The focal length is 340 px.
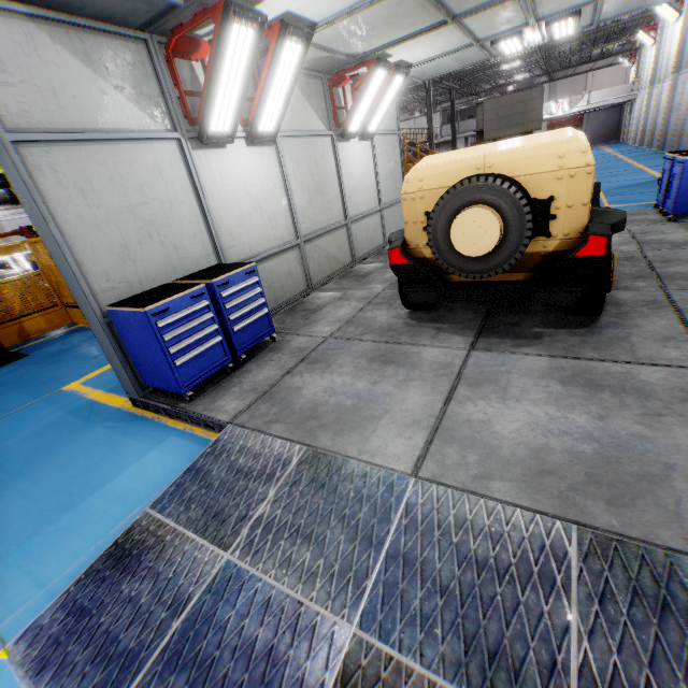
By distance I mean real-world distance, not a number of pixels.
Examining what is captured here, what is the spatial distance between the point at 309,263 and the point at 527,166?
15.3 ft

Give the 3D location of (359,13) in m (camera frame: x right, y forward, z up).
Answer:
(0.21, 4.73, 4.55)

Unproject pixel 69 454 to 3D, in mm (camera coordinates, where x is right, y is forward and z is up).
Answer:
(-3153, 3949, -1265)

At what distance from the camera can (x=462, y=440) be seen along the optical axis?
2.79 m

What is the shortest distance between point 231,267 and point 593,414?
14.3 feet

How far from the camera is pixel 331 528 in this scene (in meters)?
2.36

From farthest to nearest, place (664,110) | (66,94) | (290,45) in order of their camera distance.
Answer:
(664,110) > (290,45) > (66,94)

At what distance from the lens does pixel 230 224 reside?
5.48m

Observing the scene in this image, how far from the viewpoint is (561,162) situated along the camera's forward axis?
3223 millimetres

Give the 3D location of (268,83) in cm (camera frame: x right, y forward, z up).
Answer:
(-109, 496, 376)

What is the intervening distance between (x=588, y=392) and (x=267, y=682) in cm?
311

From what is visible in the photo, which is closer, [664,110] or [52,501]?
[52,501]

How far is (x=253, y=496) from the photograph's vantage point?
273cm

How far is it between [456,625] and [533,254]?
134 inches

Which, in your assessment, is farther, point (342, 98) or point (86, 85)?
point (342, 98)

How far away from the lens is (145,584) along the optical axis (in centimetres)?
232

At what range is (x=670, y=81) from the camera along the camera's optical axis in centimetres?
2030

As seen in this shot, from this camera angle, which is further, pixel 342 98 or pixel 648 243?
pixel 342 98

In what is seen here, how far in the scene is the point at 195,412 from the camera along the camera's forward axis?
3.88 m

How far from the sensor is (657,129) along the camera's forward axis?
76.3 ft

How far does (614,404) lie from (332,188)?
22.5 ft

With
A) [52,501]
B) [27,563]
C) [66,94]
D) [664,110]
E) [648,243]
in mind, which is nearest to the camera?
[27,563]

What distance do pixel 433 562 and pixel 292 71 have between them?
6.38 m
